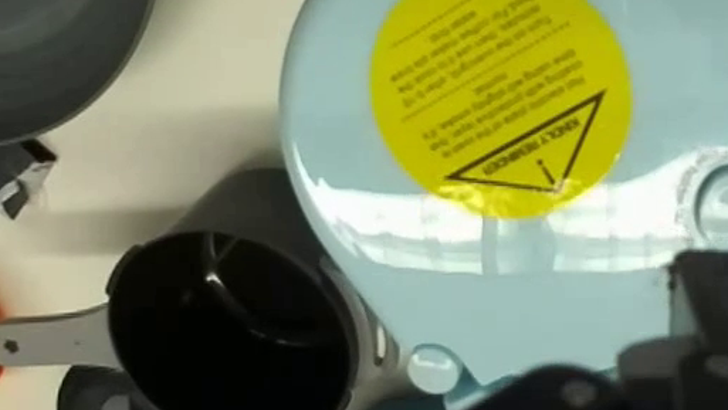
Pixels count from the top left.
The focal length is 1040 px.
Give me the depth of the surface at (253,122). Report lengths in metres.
Approximately 0.516 meters.

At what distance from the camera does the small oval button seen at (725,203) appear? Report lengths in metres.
Close to 0.240 meters.

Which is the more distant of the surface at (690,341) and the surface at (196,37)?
I think the surface at (196,37).

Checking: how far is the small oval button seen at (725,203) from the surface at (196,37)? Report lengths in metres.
Best guess: 0.322 meters.

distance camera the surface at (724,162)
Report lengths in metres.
0.236 meters or so.

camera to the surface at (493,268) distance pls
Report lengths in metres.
Its depth is about 0.267 meters.

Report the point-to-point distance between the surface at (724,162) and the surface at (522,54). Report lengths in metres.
Around 0.054 meters, point to point.

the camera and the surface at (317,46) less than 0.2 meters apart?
No

